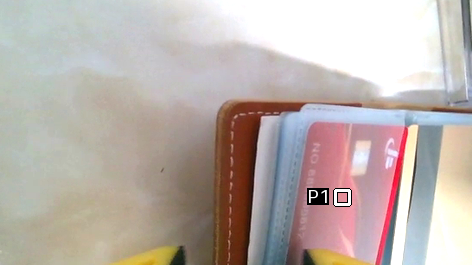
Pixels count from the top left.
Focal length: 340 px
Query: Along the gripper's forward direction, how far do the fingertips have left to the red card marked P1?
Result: 14mm
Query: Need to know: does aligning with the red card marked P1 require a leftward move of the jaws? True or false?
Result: false
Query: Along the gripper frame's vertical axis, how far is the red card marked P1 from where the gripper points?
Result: up by 12mm
